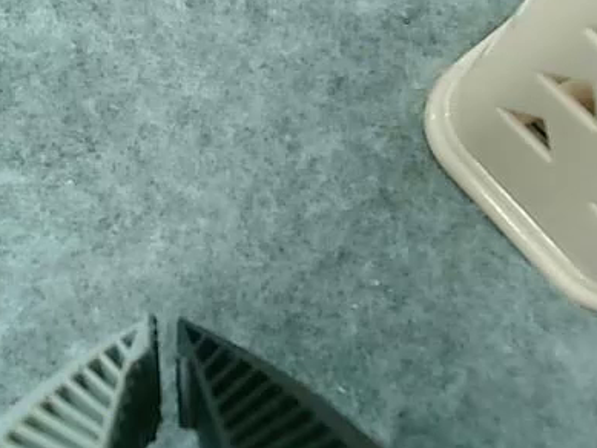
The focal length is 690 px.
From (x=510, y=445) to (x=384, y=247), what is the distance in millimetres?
59

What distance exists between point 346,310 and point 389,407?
2.6cm

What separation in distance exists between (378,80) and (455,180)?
1.41 inches

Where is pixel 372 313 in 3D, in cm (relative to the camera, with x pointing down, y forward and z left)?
(2.4, 18.6, -1.9)

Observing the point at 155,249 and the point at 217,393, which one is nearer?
the point at 217,393

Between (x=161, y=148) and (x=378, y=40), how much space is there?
0.234ft

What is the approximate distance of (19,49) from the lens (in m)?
0.18

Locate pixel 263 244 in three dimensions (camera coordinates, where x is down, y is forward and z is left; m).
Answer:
(0.006, 0.185, 0.009)

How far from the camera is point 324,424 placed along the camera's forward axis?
0.10m

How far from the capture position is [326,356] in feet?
0.59

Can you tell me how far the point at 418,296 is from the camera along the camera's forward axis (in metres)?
0.19

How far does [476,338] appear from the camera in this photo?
18.9 cm

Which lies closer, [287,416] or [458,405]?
[287,416]

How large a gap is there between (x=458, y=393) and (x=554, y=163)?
0.06m

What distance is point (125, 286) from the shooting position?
0.17m

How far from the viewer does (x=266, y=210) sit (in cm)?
18.7

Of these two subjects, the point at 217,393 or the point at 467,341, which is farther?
the point at 467,341

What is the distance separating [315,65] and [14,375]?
4.57 inches

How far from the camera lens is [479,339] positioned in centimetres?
18.9

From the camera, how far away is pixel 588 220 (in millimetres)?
182

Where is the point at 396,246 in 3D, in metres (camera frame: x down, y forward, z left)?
(0.006, 0.191, -0.026)
